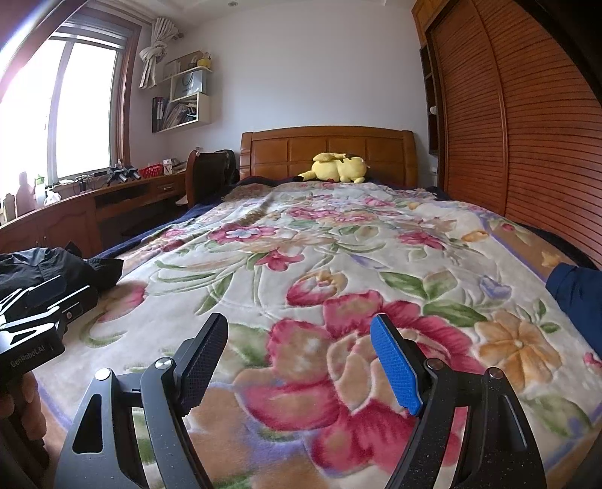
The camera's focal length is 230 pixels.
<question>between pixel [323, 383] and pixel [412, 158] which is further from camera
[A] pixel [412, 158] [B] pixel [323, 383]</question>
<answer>[A] pixel [412, 158]</answer>
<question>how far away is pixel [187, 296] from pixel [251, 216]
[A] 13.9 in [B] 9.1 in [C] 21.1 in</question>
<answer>[C] 21.1 in</answer>
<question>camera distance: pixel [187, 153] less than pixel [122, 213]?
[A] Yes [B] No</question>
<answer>[B] No</answer>
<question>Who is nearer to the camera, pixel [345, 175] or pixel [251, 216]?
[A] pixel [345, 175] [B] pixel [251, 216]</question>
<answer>[B] pixel [251, 216]</answer>
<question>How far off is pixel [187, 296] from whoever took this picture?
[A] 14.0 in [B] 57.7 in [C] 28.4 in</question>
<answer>[A] 14.0 in</answer>
